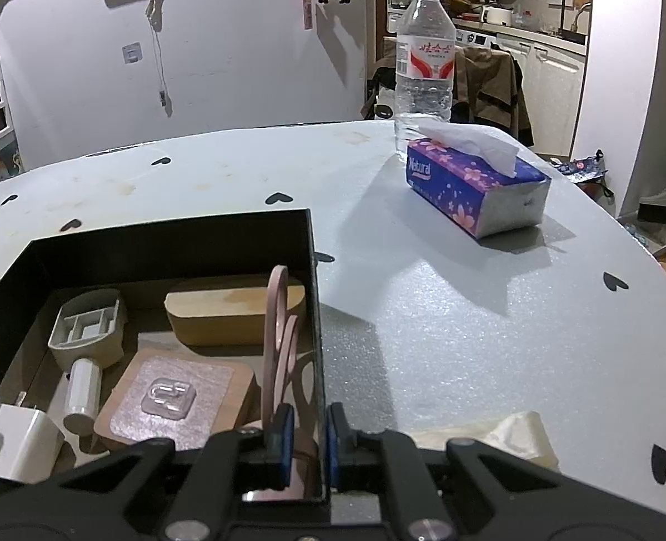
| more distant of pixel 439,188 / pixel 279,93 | Pixel 279,93. |
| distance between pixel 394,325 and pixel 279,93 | 41 inches. |
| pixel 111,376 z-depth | 9 inches. |
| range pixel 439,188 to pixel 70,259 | 12 inches. |
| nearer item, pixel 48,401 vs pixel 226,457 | Pixel 226,457. |
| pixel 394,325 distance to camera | 10 inches. |
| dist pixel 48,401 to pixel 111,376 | 2 inches. |
